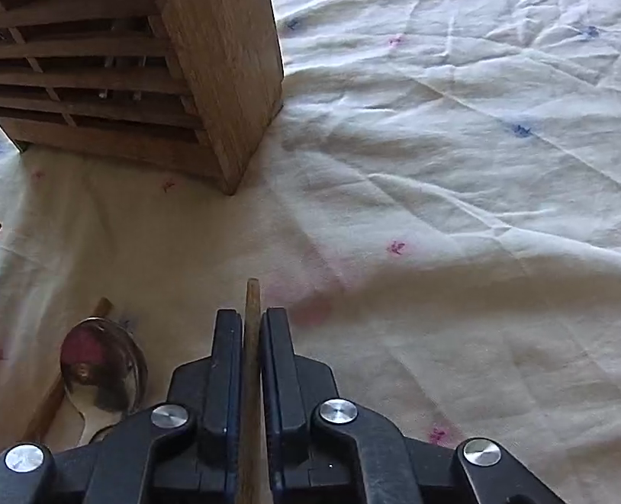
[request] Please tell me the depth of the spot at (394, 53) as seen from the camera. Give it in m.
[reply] Approx. 0.213 m
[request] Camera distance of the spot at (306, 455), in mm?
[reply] Approx. 73 mm
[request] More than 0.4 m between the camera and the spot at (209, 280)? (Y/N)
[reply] N
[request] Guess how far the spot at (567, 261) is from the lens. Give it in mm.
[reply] Approx. 144 mm
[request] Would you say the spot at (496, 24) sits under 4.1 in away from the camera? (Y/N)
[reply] N
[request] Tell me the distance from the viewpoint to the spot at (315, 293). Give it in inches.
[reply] Approx. 6.0 in
